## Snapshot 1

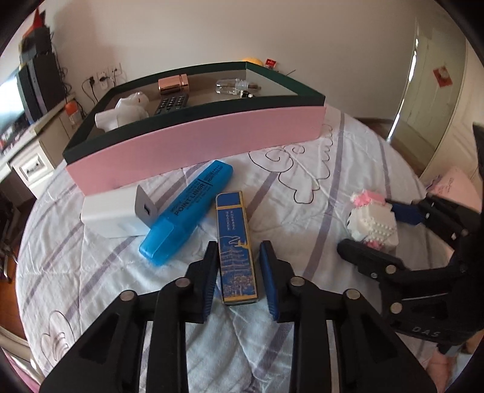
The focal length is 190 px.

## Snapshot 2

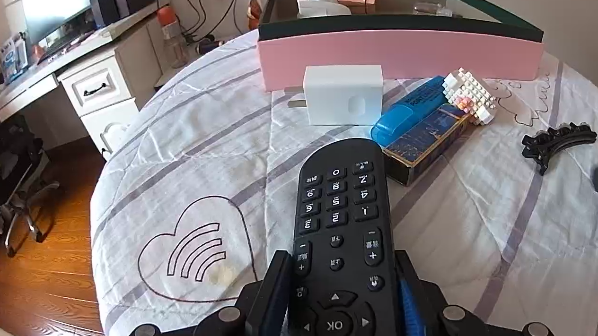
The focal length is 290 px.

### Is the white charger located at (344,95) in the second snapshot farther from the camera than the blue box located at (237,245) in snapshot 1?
yes

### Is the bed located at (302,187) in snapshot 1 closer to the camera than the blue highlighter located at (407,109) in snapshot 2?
yes

